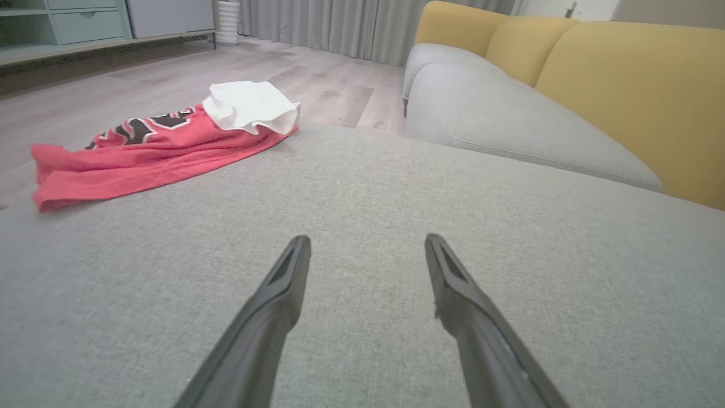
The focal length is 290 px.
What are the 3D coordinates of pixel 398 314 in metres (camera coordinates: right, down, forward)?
(0.024, 0.073, 0.186)

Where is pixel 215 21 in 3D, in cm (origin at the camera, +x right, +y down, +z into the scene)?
(-126.3, -157.5, 253.5)

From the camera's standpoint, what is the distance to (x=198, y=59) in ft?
7.49

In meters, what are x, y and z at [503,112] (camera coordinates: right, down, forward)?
(0.359, -0.231, 0.739)

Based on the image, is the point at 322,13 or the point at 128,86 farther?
the point at 322,13

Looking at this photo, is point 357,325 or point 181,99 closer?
point 357,325

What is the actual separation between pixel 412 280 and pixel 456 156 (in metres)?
0.26

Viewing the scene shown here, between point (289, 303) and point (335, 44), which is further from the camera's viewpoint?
point (335, 44)

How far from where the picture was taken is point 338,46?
11.526 feet

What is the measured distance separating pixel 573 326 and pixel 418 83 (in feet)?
4.32

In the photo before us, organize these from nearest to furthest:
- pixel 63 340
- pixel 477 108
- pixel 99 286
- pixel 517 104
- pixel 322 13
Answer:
pixel 63 340
pixel 99 286
pixel 477 108
pixel 517 104
pixel 322 13

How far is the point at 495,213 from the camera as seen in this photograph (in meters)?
0.29

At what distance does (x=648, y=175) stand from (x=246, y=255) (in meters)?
0.86

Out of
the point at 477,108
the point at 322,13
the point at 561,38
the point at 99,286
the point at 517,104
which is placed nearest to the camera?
the point at 99,286

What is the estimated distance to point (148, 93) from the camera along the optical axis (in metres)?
1.50

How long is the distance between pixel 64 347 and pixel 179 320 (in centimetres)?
6.0

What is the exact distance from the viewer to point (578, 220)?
0.987ft

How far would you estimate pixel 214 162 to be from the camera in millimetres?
302

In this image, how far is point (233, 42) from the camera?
115.87 inches

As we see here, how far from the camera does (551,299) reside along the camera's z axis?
0.686 feet

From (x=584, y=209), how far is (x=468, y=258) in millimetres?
198

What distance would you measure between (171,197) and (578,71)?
1471mm

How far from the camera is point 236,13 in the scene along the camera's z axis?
2.85 metres
